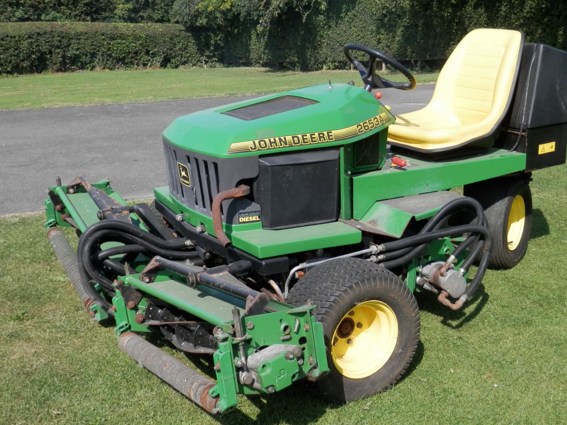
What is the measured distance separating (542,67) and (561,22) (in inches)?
593

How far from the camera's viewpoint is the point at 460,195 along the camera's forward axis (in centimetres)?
405

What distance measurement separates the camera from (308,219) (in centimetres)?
362

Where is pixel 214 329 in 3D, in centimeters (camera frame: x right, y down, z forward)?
(-32, 55, 288)

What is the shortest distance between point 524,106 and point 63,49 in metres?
24.8

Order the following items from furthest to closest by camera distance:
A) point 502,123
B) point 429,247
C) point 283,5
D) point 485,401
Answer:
point 283,5, point 502,123, point 429,247, point 485,401

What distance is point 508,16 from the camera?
18.5 meters

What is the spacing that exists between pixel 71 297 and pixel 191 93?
467 inches

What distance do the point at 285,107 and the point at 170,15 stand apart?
34.2 meters

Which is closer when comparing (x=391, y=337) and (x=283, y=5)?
(x=391, y=337)

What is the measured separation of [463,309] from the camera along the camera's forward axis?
4.38 meters

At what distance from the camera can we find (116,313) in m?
3.52

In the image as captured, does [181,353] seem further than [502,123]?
No

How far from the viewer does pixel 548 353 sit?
3.77 meters

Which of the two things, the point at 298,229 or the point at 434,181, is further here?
the point at 434,181

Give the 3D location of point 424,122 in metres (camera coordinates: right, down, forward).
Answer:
(1.14, -0.73, 4.92)

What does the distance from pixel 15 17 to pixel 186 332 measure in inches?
1279

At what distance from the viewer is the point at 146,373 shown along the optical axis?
359cm

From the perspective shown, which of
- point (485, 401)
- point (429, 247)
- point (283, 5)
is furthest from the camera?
point (283, 5)

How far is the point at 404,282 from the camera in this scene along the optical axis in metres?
3.97

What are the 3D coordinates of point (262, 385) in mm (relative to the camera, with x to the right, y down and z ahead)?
(-96, 776, 2728)

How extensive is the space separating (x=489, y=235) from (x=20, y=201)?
5216 millimetres

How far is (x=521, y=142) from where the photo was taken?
4.68 m
